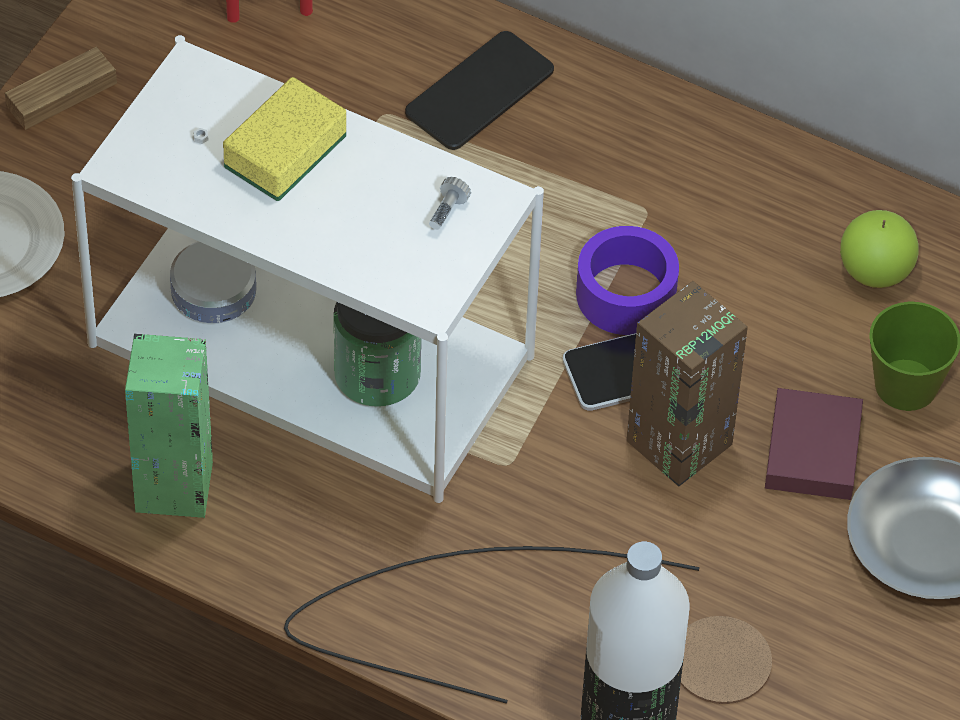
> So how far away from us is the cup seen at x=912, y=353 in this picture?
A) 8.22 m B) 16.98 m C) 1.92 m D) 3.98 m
D
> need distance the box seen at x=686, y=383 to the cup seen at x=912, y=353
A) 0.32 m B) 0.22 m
A
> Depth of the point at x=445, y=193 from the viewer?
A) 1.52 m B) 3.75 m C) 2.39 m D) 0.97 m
B
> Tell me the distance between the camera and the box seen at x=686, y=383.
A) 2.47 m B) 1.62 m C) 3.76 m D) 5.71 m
C
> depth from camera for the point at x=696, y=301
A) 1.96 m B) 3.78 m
B
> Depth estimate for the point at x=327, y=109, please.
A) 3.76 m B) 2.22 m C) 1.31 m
A
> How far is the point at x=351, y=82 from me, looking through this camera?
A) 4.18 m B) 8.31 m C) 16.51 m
A
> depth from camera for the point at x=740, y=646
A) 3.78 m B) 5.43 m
A
